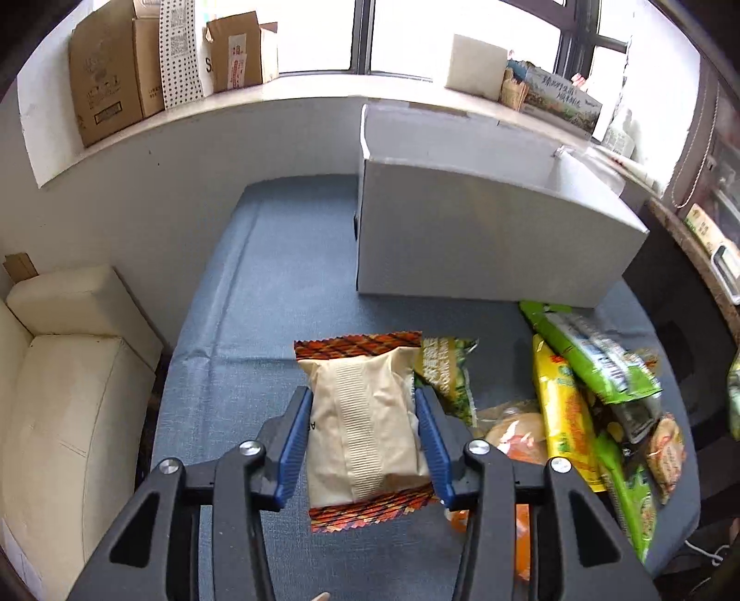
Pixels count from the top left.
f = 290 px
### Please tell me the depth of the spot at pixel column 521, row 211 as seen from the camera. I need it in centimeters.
17.0

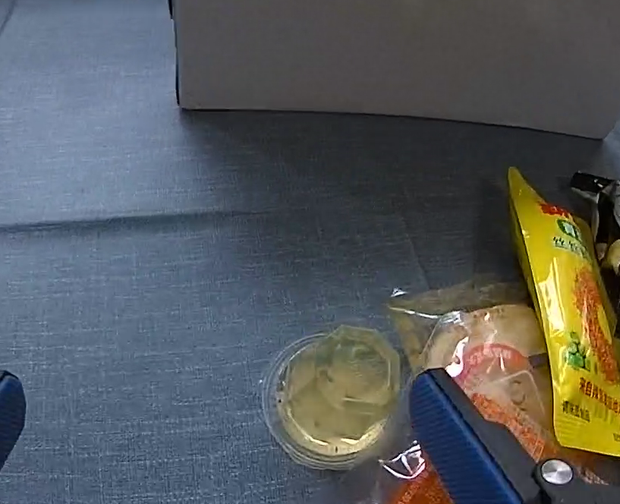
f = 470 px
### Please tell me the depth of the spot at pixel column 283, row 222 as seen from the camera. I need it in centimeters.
18.5

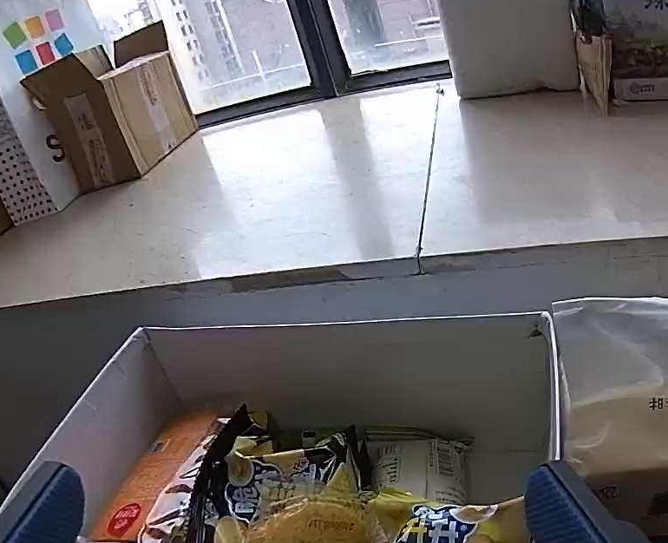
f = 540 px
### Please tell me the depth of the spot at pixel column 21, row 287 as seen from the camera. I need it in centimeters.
51.2

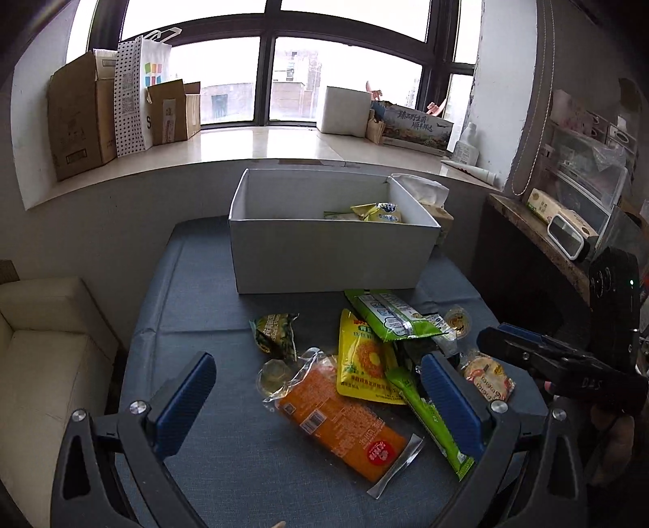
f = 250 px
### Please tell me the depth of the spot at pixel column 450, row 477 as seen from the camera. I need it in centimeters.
17.9

